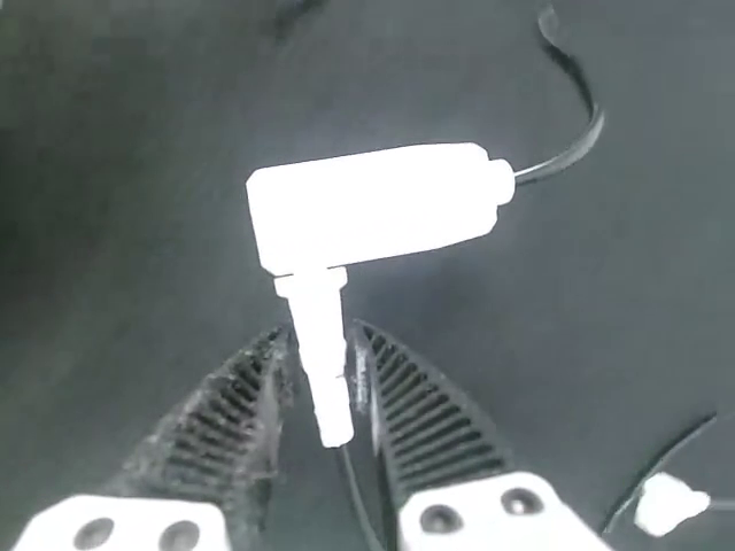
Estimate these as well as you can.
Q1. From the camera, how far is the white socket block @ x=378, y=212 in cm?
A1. 10.9

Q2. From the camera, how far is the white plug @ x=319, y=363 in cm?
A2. 12.5

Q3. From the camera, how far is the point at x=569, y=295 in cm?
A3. 25.7

